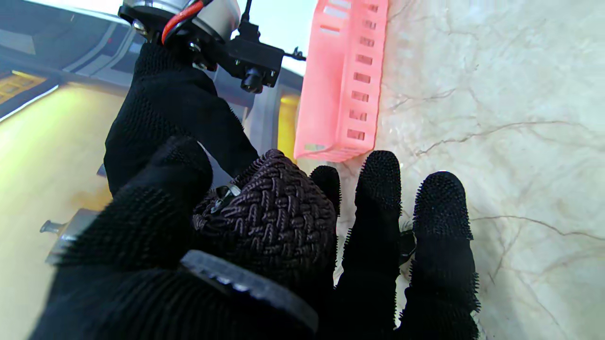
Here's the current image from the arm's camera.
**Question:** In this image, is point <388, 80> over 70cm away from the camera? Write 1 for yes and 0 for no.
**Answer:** 0

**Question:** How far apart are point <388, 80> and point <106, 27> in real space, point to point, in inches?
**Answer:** 39.6in

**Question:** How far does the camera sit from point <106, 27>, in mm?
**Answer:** 857mm

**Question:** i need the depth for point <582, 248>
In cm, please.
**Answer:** 11.5cm

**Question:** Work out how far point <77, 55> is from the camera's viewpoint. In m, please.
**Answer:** 0.735m

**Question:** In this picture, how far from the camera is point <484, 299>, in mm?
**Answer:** 156mm

